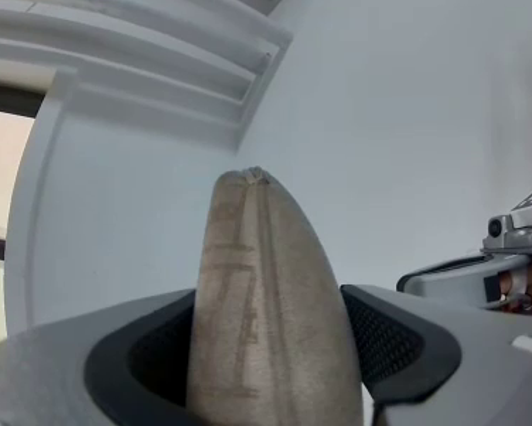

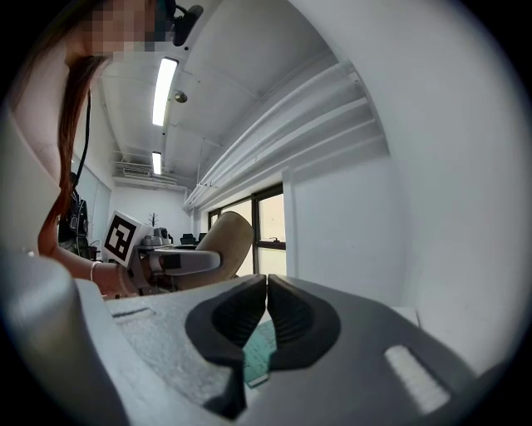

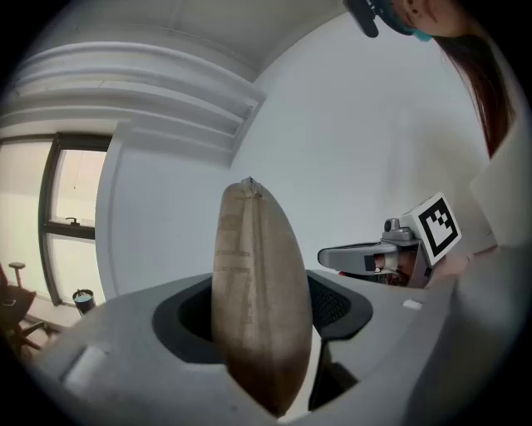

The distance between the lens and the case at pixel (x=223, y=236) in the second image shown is 189 mm.
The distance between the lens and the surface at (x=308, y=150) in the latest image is 481 mm.
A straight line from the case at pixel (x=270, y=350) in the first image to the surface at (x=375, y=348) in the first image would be 38 mm long.
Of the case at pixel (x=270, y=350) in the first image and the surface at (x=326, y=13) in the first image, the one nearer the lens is the case at pixel (x=270, y=350) in the first image.
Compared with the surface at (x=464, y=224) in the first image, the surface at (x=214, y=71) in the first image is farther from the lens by 753 mm.
